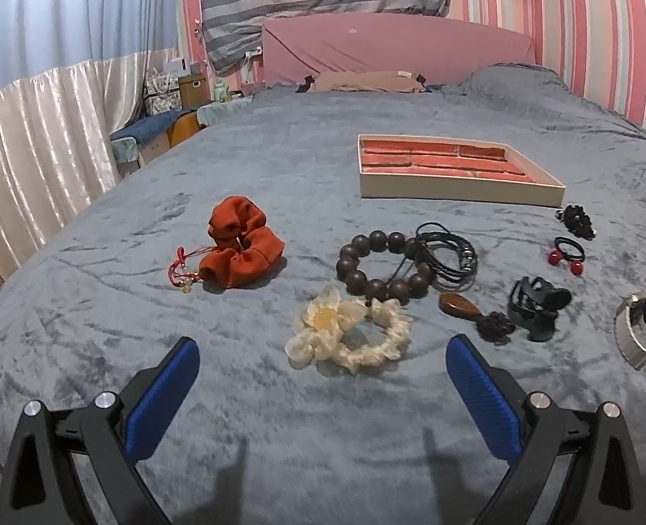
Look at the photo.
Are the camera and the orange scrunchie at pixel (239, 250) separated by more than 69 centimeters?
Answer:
No.
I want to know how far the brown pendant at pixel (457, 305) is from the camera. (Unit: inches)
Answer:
Around 9.0 inches.
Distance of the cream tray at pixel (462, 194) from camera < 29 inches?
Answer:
Yes.
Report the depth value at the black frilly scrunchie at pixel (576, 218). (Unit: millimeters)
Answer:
Around 312 millimeters.
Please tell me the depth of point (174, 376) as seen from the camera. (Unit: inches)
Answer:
Around 3.4 inches.
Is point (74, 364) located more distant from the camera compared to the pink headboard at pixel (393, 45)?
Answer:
No.
